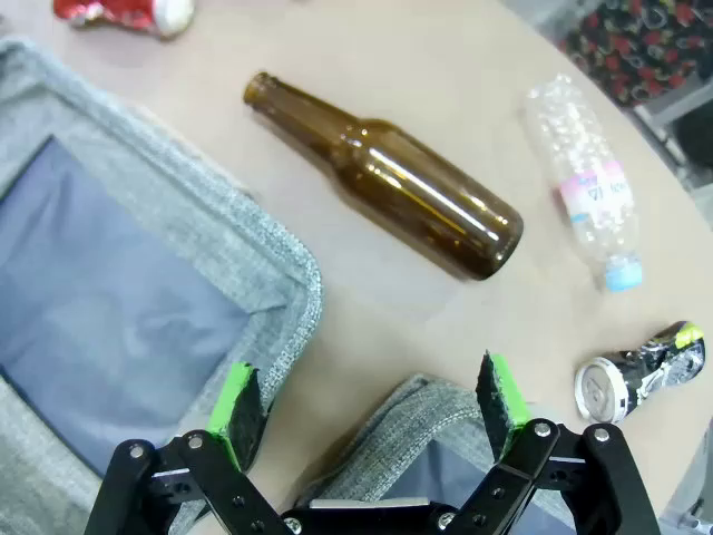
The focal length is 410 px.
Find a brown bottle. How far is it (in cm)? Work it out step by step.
Pixel: (389, 177)
Endpoints: (358, 198), (406, 133)
Span in the image = √((406 − 358)² + (198 − 133)²) = 81 px
Actual span ≈ 4.9 cm
Depth = focal length × actual span / span in the image = 410 × 4.9 / 81 = 24.8 cm
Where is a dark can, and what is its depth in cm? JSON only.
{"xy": [641, 368], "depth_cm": 24.7}
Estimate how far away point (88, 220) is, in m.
0.24
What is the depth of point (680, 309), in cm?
31.2
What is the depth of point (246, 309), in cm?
24.7
